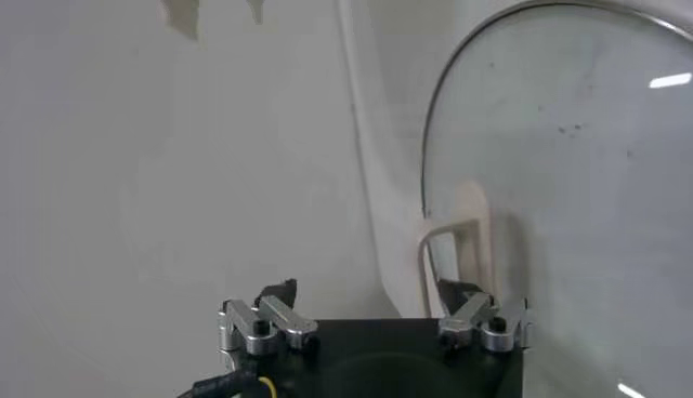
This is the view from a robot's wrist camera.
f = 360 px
- Would you say the surface at <578, 45> is behind the surface at <121, 249>, depth-wise, from the camera's view?
- no
- Would you say the surface at <524, 62> is behind the surface at <178, 106>, depth-wise, from the camera's view?
- no
- Estimate the camera's range to the surface at <278, 191>. In cm, please.
- about 59.9 cm
- Estimate depth: the surface at <35, 333>. In cm, please.
- about 57.0 cm
- What is the true 3D distance from the surface at <578, 45> to the surface at <524, 62>, in cm?
- about 3.4 cm
- The surface at <170, 56> is how far from the camera, in cm?
- about 53.2 cm
- how far apart the surface at <178, 106> and the surface at <35, 333>
In cm, please.
- about 43.5 cm
